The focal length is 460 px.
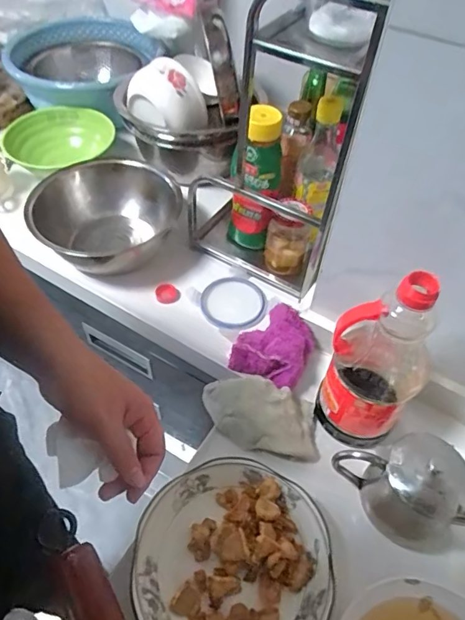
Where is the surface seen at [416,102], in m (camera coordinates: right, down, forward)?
(0.172, -0.194, 0.430)

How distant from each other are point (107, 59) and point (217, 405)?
3.036 feet

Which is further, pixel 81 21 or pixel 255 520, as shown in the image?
pixel 81 21

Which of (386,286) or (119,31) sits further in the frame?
(119,31)

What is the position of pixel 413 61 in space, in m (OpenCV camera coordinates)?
(0.154, -0.212, 0.393)

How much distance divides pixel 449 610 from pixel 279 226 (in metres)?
0.50

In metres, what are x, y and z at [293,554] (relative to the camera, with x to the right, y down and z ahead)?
(0.062, 0.248, 0.467)

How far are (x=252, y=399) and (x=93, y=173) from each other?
48.0 cm

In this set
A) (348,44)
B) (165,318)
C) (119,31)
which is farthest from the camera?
(119,31)

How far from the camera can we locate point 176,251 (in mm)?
770

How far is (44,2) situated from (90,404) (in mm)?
1084

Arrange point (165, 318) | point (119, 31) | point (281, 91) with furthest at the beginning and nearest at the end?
point (119, 31) → point (281, 91) → point (165, 318)

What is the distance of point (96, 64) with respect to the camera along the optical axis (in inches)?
43.13

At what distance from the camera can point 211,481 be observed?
0.53 meters

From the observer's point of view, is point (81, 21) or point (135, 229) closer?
point (135, 229)

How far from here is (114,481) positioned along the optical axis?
0.39 meters

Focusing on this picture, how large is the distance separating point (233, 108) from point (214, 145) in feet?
0.25

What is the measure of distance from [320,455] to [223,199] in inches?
19.84

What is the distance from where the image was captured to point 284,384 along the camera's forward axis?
60.5cm

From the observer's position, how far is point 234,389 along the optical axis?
57.6 cm

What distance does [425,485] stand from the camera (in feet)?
1.45

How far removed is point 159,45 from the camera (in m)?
1.03

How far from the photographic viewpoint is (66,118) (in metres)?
0.95
